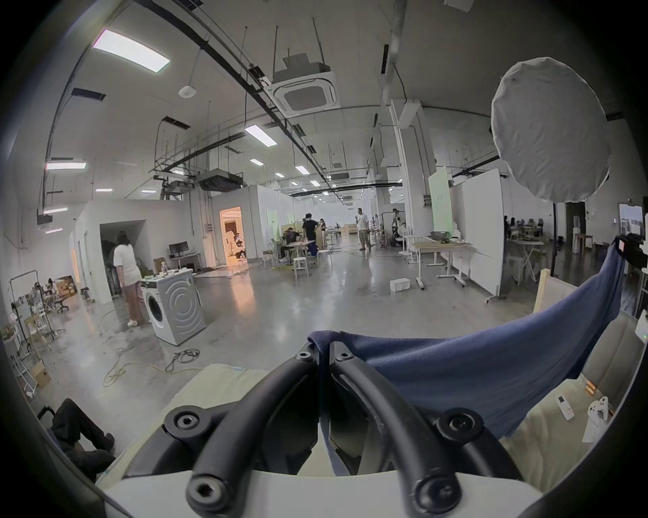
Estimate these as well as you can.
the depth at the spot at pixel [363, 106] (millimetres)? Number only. 4568
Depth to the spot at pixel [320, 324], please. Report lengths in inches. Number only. 90.6
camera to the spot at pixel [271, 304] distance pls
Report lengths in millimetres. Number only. 3117
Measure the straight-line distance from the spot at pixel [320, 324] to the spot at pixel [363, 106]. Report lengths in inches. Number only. 238.4
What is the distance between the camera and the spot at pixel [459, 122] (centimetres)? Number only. 452.0
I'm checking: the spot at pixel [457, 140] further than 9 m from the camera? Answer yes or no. No.
